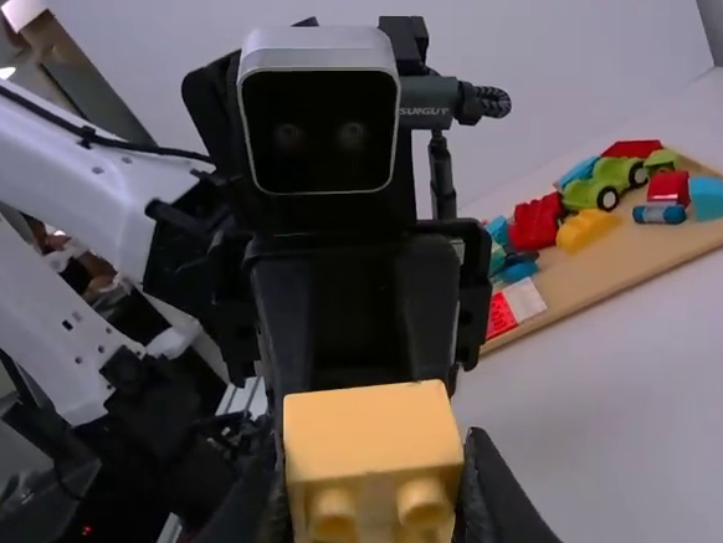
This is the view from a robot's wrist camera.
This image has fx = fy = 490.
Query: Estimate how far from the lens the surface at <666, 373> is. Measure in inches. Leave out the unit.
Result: 13.6
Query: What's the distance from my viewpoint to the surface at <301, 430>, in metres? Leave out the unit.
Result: 0.090
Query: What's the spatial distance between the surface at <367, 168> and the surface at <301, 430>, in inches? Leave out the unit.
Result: 3.5
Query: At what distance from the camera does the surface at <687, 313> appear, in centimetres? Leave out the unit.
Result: 37.7
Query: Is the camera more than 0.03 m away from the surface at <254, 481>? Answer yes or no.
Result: Yes.
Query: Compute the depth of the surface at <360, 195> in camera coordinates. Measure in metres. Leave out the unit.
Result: 0.171
